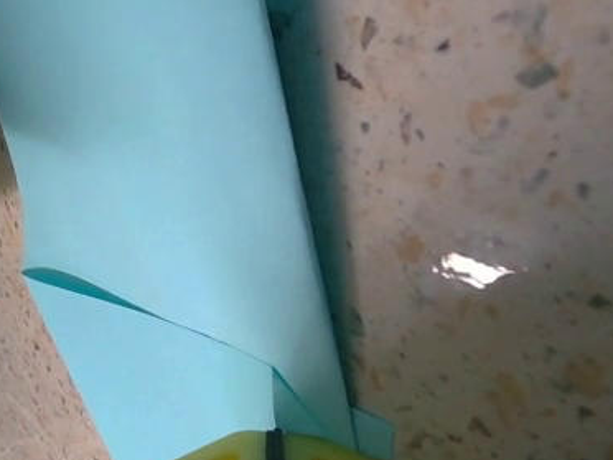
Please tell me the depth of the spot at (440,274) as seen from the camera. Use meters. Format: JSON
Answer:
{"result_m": 0.066}
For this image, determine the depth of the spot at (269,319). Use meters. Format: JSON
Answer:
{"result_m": 0.086}
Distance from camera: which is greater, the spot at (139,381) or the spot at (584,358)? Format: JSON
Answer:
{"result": "spot at (139,381)"}
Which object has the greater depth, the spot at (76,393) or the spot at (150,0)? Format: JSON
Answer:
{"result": "spot at (76,393)"}
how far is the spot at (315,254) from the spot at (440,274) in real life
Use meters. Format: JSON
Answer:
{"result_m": 0.018}
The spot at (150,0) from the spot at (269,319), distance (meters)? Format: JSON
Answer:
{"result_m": 0.045}
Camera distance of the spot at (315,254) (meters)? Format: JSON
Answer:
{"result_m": 0.079}
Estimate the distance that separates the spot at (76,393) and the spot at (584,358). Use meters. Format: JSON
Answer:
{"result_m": 0.139}
